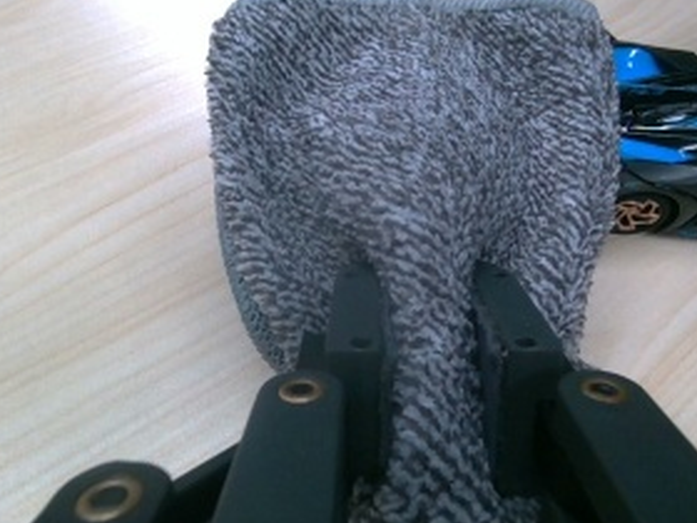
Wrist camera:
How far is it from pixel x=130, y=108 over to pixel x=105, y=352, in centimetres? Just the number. 10.0
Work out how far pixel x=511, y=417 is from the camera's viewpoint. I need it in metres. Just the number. 0.074
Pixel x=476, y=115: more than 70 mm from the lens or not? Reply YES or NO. YES
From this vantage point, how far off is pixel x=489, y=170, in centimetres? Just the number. 9.8
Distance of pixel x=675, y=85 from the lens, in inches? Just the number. 6.7
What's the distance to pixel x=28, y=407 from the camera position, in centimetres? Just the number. 15.0
